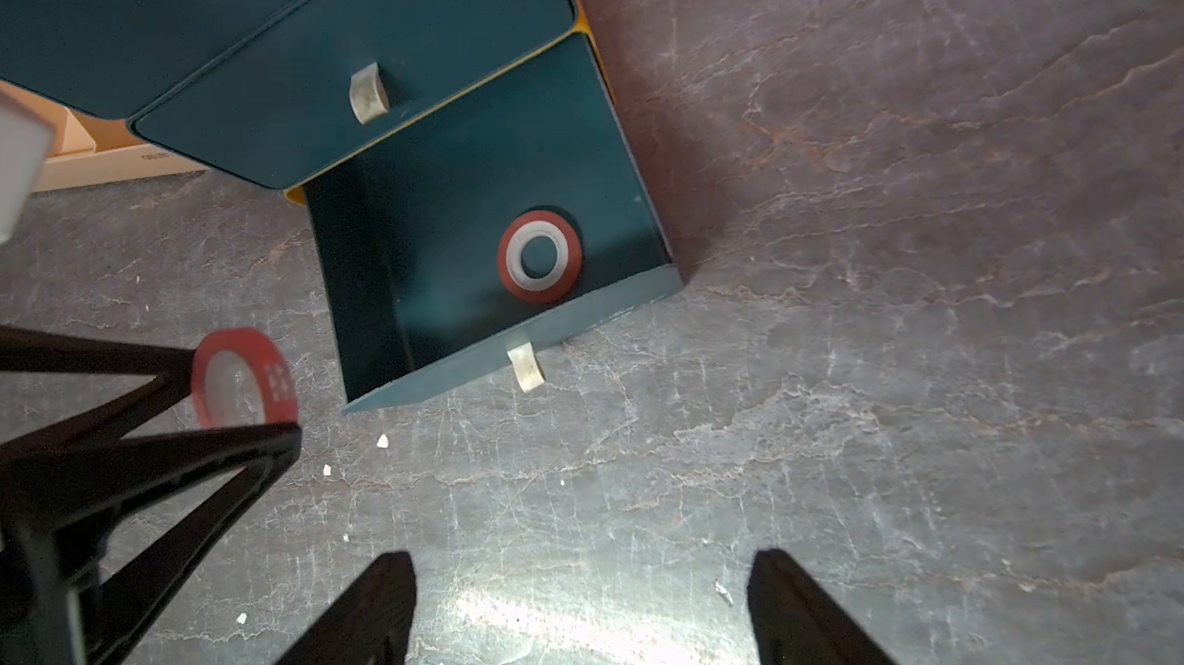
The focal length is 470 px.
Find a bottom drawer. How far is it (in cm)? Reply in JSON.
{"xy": [416, 207], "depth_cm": 32.4}
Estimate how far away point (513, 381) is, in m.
0.291
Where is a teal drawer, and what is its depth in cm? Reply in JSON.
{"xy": [454, 3], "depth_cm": 19.0}
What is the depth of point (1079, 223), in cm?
21.5
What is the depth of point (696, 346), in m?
0.261
